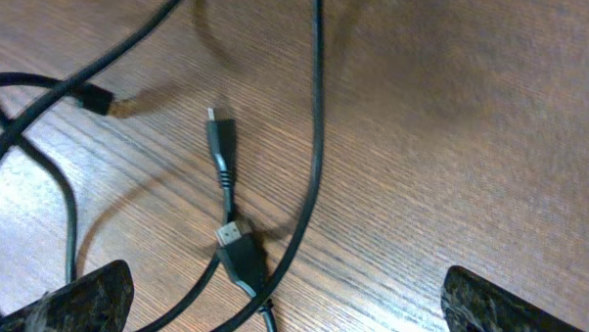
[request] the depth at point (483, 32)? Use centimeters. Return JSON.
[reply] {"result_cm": 15}
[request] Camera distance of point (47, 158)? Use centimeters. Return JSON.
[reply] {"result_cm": 22}
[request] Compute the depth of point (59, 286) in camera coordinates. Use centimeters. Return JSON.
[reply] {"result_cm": 23}
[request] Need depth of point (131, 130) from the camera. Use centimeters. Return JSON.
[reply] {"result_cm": 20}
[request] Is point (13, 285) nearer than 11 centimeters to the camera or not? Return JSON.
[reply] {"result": false}
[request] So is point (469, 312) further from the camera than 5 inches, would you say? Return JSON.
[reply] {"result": false}
